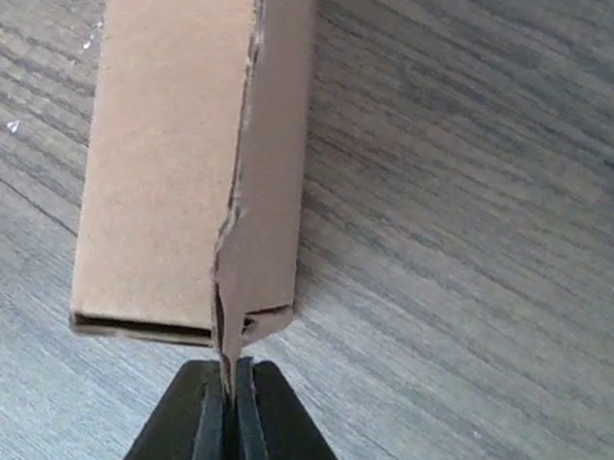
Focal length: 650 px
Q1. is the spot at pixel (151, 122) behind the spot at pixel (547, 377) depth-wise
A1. No

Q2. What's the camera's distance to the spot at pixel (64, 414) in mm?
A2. 252

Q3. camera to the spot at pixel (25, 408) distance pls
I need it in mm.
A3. 254

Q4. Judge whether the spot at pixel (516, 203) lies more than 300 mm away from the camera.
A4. No

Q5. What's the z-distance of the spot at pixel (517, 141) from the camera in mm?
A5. 238

